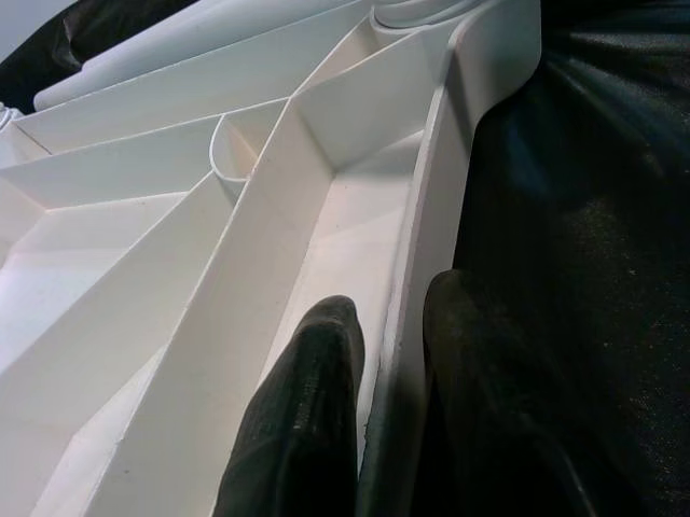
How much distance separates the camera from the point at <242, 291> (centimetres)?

13.4 cm

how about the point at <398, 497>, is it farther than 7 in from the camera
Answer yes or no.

no

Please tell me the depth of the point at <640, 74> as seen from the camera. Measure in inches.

6.3 in

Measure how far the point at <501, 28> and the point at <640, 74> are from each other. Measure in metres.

0.054 m

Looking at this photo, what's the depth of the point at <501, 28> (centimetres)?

15.9 cm

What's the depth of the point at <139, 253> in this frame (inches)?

6.5 in

